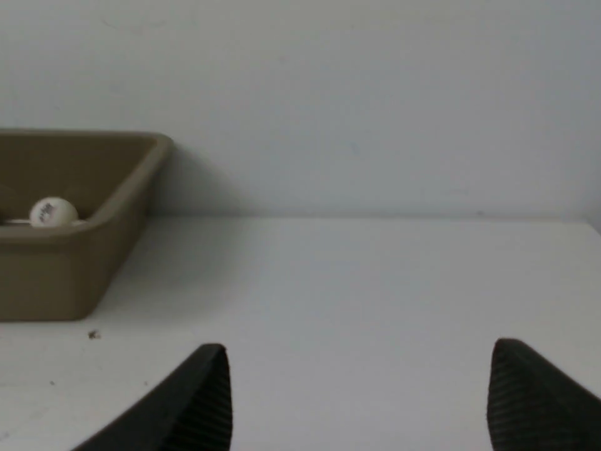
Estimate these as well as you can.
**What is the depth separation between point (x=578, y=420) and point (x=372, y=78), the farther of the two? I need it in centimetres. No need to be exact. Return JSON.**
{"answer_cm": 46}

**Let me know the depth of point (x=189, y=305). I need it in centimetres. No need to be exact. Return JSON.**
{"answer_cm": 46}

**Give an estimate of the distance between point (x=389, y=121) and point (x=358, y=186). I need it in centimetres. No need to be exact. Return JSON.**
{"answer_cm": 7}

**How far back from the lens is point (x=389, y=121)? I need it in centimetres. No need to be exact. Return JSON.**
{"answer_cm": 56}

